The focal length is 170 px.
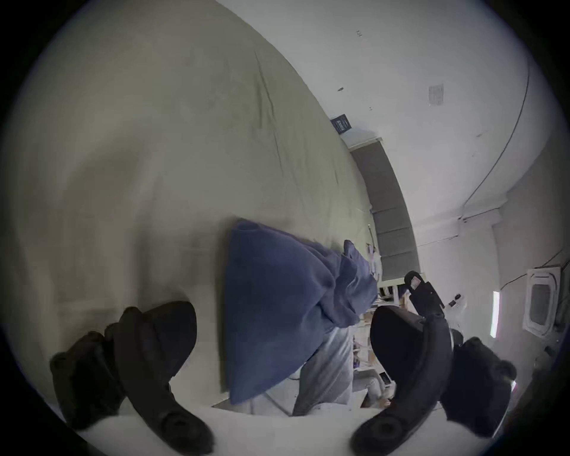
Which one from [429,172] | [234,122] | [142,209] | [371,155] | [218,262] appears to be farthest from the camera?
[429,172]

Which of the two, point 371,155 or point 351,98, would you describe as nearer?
point 351,98

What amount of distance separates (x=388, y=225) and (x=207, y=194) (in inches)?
47.27

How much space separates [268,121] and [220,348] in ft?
0.94

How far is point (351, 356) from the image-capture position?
0.40 metres

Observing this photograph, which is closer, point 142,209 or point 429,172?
point 142,209

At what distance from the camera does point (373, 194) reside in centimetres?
113.5

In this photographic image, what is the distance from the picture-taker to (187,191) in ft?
0.35

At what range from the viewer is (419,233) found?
4.10m

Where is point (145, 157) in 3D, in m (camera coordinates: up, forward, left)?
(0.047, 0.079, 0.092)

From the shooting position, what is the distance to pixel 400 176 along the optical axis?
1787mm

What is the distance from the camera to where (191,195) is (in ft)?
0.35

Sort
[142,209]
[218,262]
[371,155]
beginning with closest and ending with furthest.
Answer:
[142,209], [218,262], [371,155]

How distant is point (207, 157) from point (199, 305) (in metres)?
0.12

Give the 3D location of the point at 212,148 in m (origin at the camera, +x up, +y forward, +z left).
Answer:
(0.071, 0.129, 0.065)

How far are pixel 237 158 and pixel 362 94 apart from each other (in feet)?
4.14

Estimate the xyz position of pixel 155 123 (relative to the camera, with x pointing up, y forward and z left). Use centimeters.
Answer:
(7.8, 8.4, 9.7)

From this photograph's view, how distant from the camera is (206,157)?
0.12 metres

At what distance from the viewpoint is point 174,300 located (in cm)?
8.3

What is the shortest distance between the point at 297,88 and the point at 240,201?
0.59 metres

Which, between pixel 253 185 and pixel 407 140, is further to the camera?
pixel 407 140

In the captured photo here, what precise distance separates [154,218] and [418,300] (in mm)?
401

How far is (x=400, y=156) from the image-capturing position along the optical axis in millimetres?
1447
